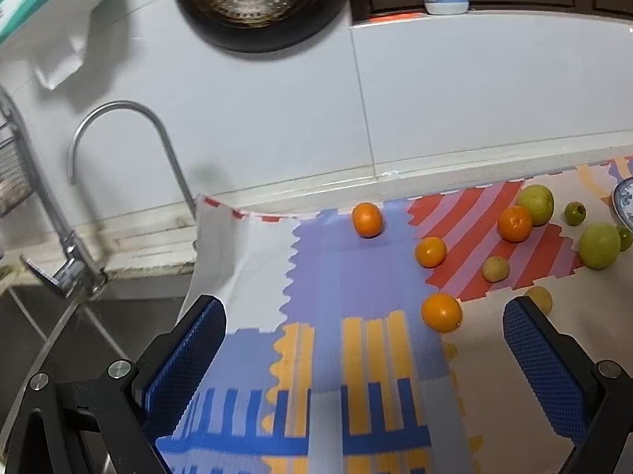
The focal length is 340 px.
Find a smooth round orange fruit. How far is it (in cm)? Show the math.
Pixel: (366, 217)
Endpoints: (361, 202), (373, 237)
Size in the image = √((373 − 361)² + (237 − 202)²) = 37 px
True size ≈ 4.3 cm
Distance = focal length × true size / size in the image = 340 × 4.3 / 37 = 39.5 cm
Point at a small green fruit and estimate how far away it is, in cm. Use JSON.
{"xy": [574, 214], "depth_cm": 34.9}
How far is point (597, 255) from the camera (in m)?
0.279
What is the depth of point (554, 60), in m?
0.384
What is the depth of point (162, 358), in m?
0.068
